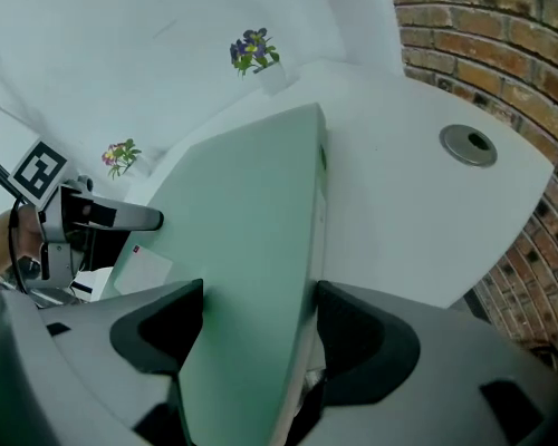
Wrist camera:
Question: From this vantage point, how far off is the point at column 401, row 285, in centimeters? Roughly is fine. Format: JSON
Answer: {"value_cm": 11}

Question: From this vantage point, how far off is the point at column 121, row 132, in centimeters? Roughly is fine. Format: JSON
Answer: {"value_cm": 36}

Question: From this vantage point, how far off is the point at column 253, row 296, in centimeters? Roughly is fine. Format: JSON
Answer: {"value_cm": 9}

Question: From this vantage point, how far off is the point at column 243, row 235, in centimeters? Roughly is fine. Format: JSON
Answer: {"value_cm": 11}

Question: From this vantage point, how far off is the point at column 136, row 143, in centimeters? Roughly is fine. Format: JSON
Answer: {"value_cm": 42}

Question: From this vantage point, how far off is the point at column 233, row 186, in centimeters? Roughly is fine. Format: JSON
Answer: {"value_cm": 12}

